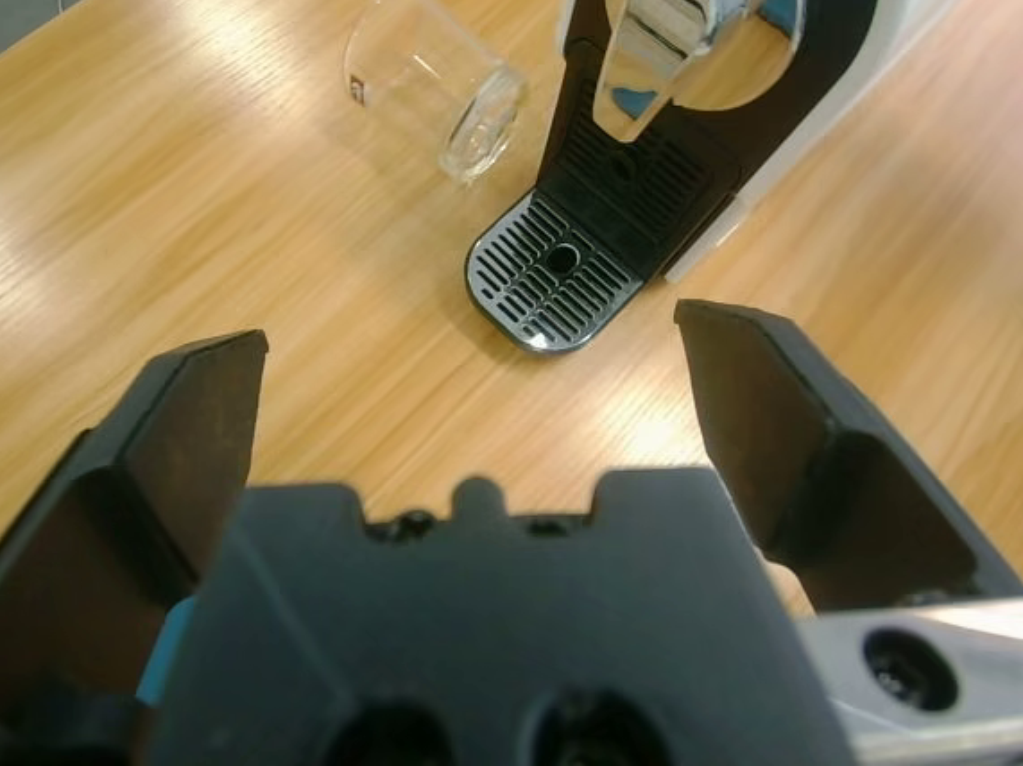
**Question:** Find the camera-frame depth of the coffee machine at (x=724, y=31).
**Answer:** Approximately 0.147 metres.

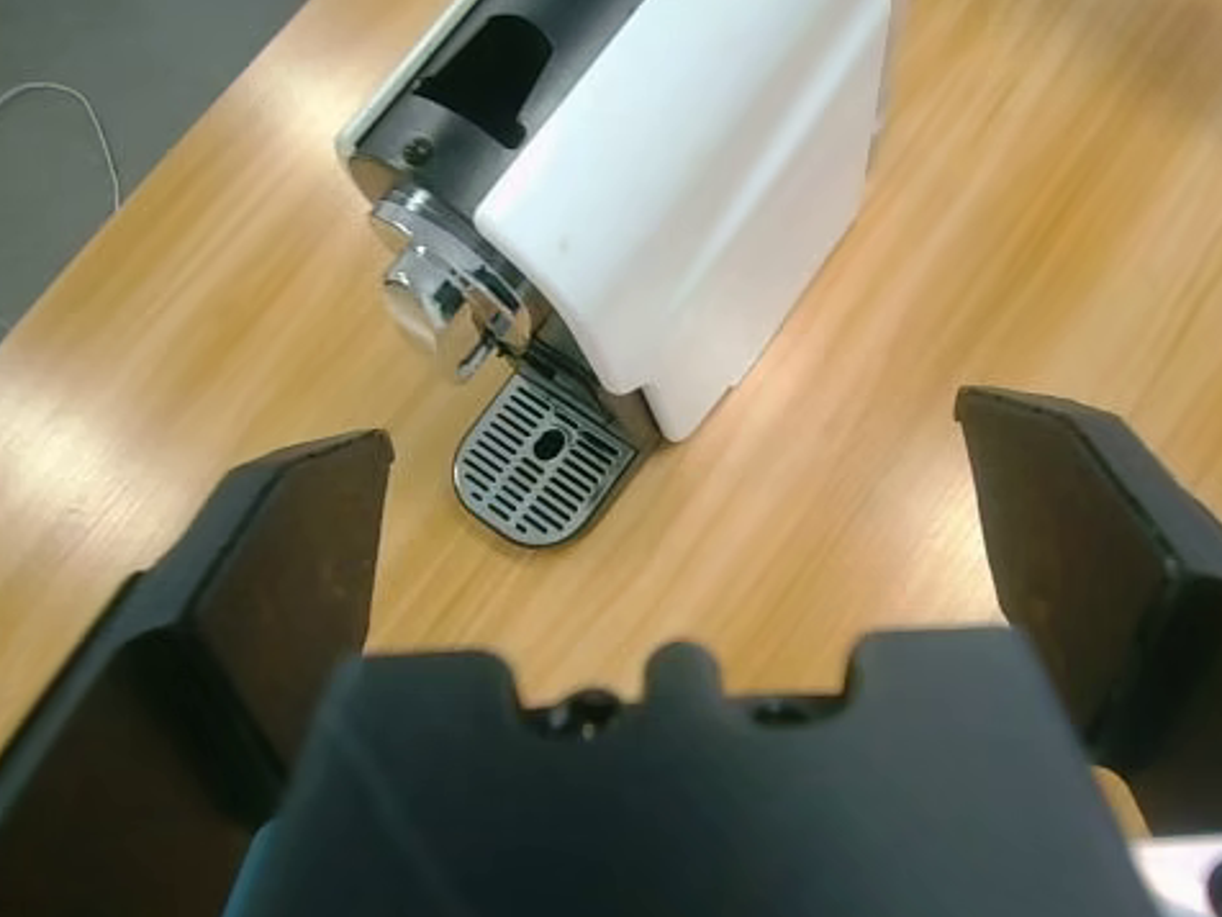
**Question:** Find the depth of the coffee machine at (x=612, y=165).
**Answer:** Approximately 0.227 metres.

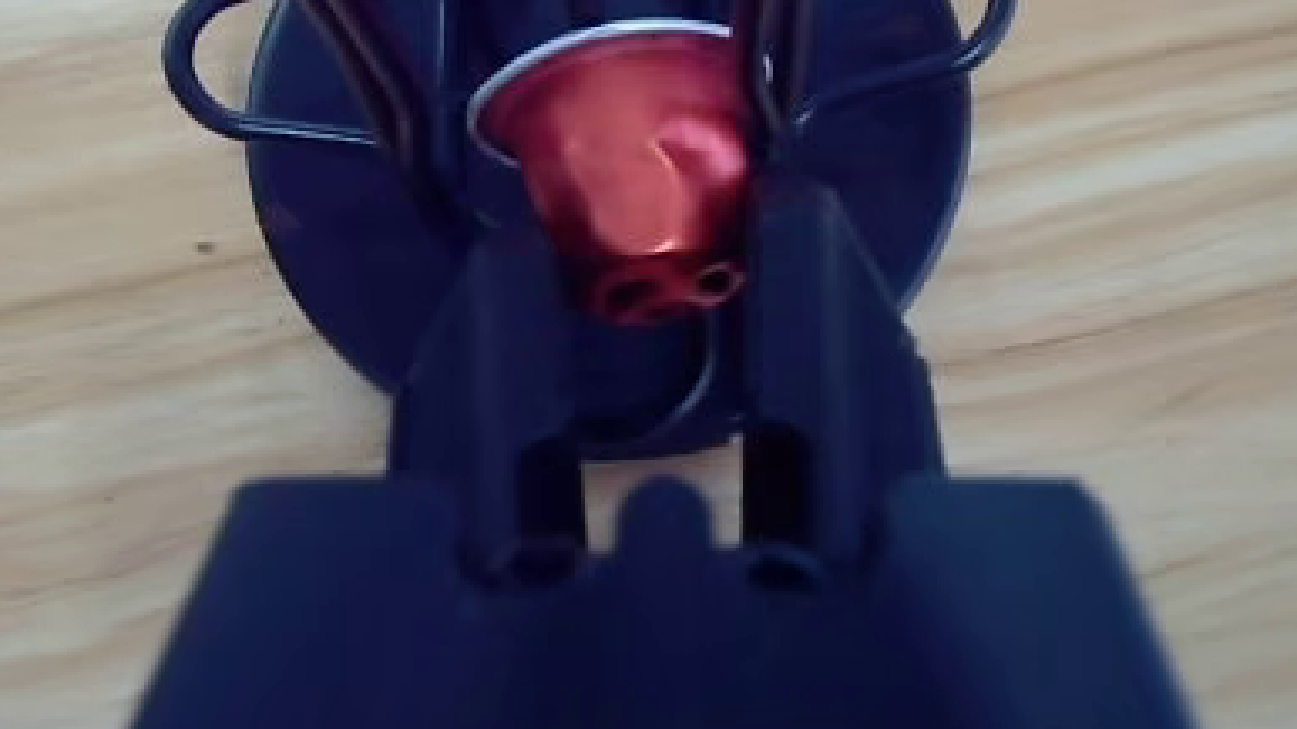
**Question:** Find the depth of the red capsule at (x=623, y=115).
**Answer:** Approximately 0.103 metres.

